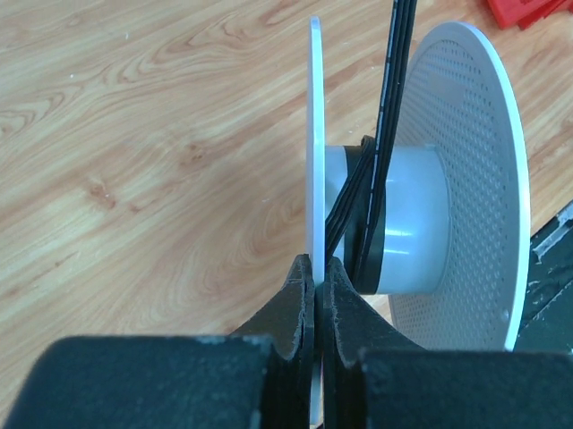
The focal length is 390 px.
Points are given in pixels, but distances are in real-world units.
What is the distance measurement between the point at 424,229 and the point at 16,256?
1.113ft

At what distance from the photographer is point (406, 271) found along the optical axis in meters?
0.164

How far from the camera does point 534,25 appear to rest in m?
0.467

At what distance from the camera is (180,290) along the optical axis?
35.4cm

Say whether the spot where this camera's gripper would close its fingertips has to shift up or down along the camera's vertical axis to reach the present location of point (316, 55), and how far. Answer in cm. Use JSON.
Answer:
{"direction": "up", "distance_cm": 7.5}

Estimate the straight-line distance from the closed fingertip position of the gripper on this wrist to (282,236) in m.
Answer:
0.227

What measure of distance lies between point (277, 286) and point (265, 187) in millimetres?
96

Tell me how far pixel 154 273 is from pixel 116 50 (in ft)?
0.717

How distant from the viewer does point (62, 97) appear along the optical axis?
374 mm

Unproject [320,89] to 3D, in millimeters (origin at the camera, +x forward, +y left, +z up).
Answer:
(124, -11, 40)

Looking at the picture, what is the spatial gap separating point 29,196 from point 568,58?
62.3cm

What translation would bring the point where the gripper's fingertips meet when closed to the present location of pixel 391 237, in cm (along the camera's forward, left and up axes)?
(1.2, -3.2, 0.9)

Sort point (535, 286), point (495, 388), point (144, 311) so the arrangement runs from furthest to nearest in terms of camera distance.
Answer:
point (535, 286) > point (144, 311) > point (495, 388)

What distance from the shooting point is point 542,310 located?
38.9 cm

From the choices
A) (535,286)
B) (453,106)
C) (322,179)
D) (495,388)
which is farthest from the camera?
(535,286)

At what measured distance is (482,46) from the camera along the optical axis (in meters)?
0.138

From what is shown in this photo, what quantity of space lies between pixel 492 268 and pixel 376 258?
49 millimetres

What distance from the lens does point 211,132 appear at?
38.6 cm

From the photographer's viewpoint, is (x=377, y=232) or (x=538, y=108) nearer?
(x=377, y=232)

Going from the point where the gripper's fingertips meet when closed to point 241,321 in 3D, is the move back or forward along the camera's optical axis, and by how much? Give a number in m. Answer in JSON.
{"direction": "forward", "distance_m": 0.207}

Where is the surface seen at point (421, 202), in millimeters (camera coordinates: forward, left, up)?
(162, -58, 5)

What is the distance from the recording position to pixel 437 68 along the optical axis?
0.566 feet

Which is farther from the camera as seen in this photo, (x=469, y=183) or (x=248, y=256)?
(x=248, y=256)

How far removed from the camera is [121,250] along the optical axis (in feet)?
1.164

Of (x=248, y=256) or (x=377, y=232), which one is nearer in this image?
(x=377, y=232)

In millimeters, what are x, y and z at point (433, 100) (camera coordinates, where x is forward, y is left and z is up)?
(176, -69, 54)
